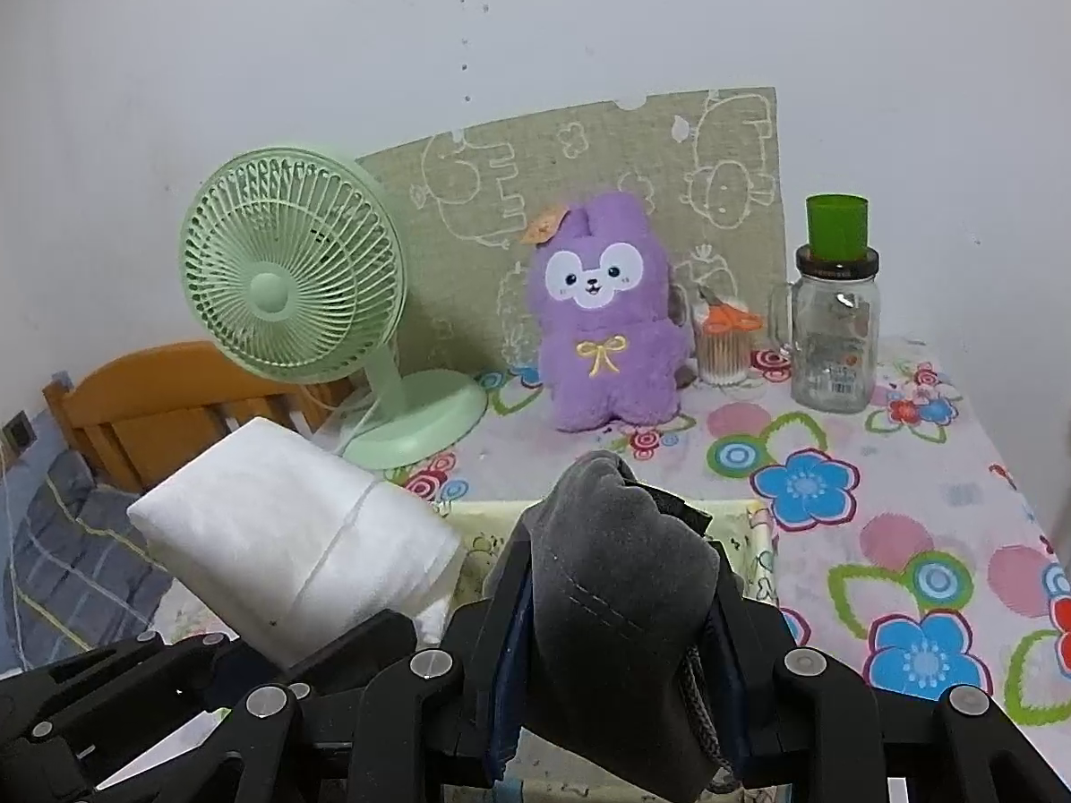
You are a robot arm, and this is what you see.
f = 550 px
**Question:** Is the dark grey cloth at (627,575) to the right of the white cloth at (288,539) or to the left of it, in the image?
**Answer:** right

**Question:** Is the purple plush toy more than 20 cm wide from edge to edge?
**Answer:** no

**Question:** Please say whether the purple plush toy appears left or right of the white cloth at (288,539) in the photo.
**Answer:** right

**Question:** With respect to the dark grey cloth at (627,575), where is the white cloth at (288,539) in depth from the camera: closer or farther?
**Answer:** farther

